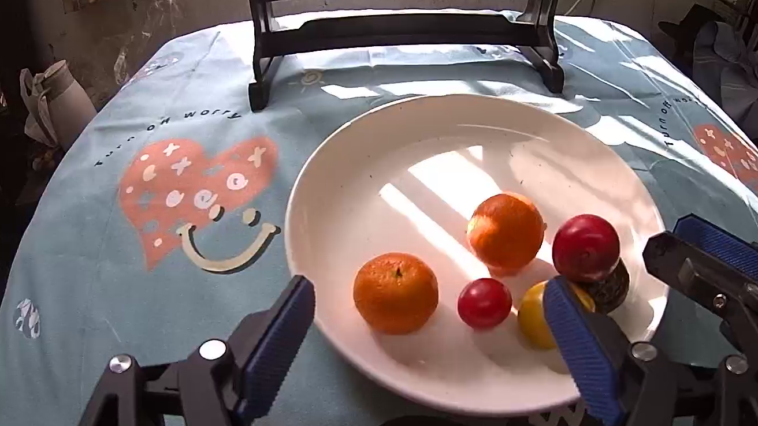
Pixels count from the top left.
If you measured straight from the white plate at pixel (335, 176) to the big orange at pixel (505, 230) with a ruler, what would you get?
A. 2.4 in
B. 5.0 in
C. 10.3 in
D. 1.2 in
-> B
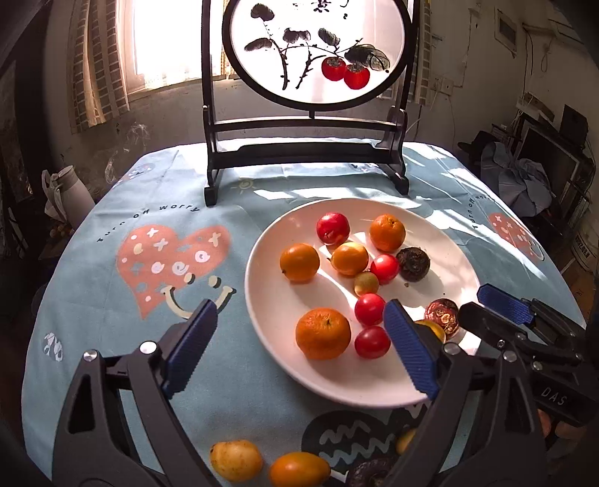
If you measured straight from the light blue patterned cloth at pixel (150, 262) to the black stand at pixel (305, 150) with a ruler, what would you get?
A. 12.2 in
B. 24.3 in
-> A
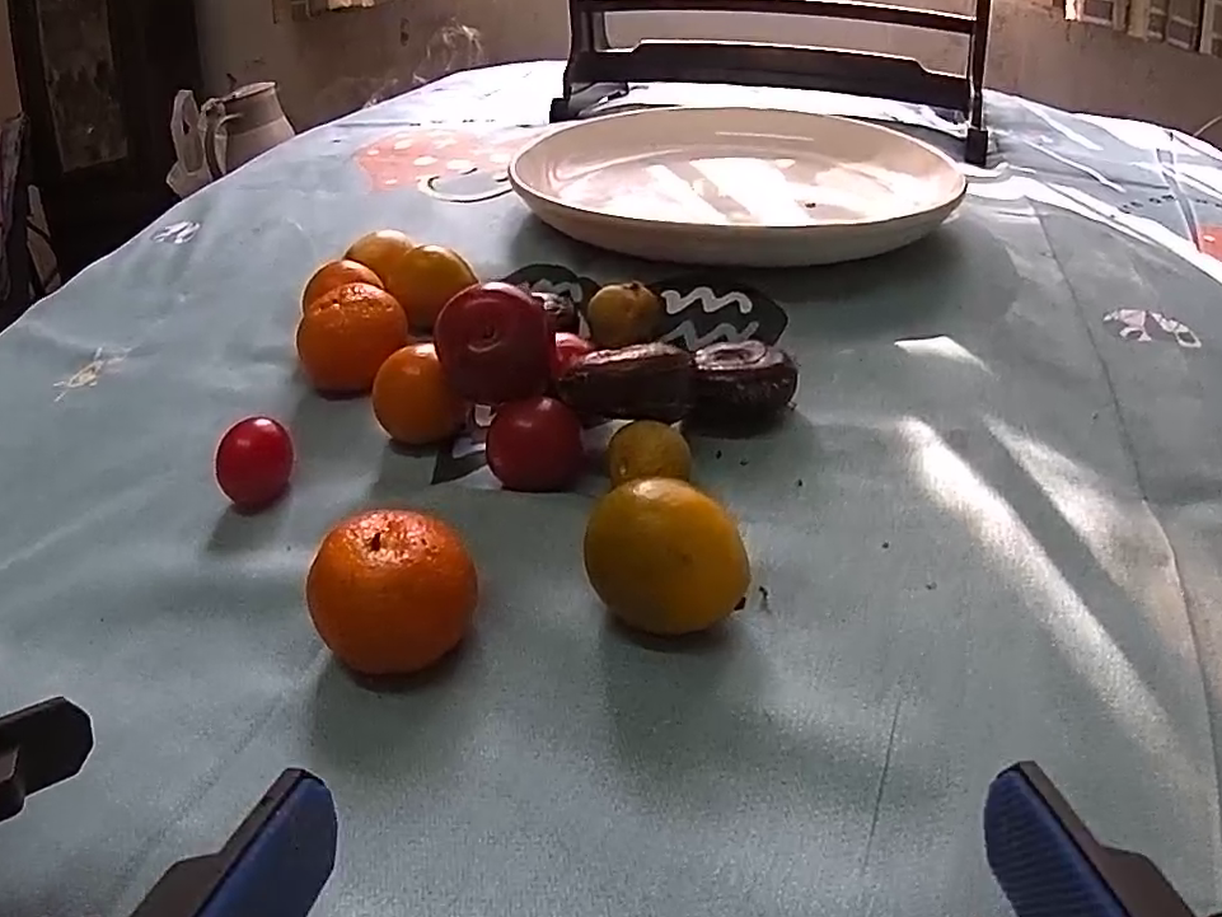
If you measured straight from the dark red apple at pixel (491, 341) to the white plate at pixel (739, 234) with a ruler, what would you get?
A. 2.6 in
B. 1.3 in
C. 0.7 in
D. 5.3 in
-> D
